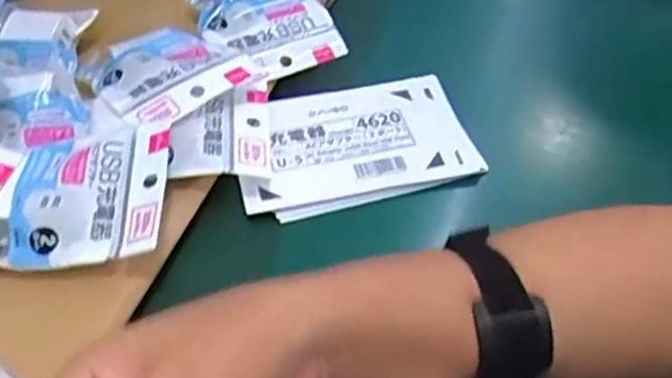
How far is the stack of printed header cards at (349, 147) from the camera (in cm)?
49.1
